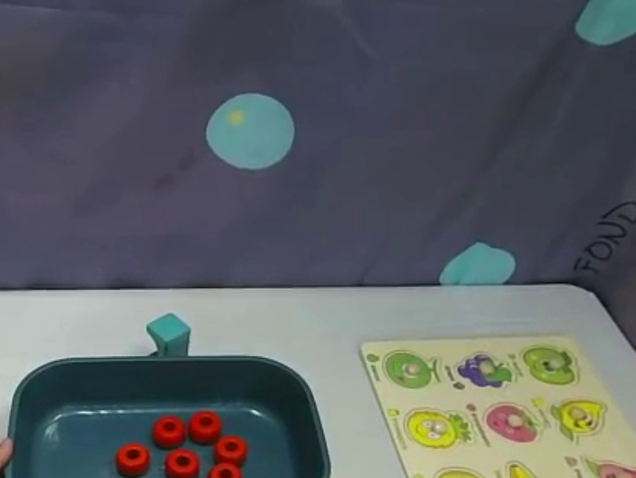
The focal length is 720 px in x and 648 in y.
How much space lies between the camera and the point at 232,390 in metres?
0.61

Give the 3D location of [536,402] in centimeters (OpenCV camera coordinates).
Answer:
(20.0, 17.0, 70.1)

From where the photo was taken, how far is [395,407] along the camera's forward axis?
66.8cm

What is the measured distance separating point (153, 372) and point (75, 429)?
0.09 meters

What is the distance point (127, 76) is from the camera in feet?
1.88

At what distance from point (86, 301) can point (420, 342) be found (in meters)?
0.35

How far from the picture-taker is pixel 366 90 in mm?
645

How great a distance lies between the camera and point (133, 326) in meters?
0.71

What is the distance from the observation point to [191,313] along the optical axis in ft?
2.42

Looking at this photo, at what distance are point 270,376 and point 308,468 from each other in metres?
0.09

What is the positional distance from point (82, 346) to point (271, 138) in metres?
0.28

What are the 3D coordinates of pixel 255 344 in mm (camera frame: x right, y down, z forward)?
(-60, 116, 716)

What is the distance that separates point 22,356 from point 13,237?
0.424 ft

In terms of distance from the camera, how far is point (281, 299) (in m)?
0.79

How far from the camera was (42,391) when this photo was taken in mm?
556

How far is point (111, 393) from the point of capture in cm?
58.1

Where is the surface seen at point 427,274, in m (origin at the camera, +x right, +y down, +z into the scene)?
(0.116, 0.044, 0.821)
